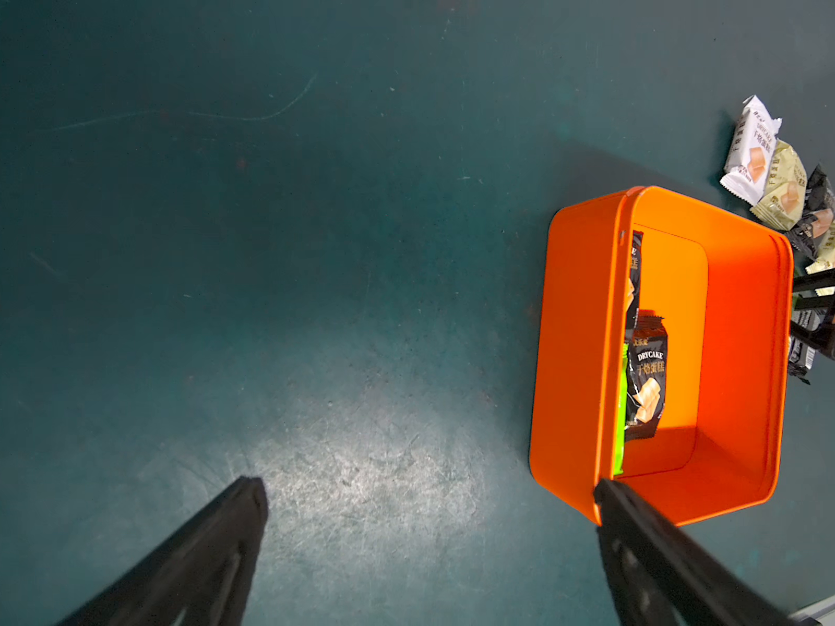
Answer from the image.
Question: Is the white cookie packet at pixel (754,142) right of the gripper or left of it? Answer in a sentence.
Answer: Measured against the claw, the white cookie packet at pixel (754,142) lies right.

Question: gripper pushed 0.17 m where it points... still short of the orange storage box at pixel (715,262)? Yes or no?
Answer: Yes

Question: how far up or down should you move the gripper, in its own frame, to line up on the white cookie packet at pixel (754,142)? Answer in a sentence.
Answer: The up/down offset of the white cookie packet at pixel (754,142) from the tool axis, in the gripper's frame, is 0.069 m up.

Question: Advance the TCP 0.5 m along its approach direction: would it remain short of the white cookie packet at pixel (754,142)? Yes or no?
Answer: No

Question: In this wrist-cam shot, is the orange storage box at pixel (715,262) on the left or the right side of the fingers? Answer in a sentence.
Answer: To center on the orange storage box at pixel (715,262), the arm must translate right.

